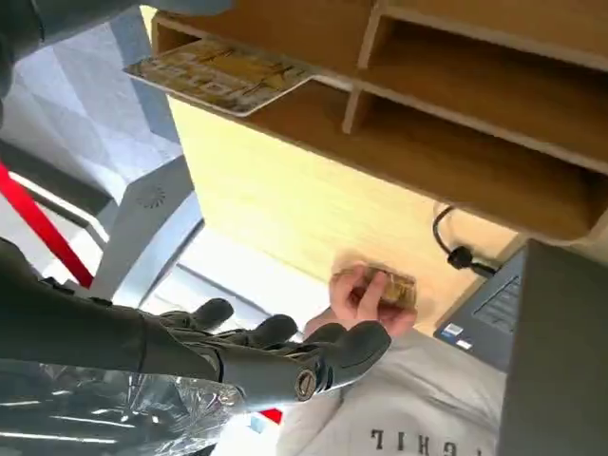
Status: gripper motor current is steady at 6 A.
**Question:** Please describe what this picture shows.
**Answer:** A dark robotic hand is in the foreground above a light wooden desk with shelves, where a person in a pale top rests a hand on a small yellow-brown item near a laptop.

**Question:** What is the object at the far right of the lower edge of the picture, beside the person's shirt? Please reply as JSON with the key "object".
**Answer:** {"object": "laptop"}

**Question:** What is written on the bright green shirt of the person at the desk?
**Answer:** The shirt is pale grey, not green.

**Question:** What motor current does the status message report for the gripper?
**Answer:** The reported gripper motor current is 6 A.

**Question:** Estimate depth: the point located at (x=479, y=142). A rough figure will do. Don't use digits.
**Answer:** eighteen centimetres

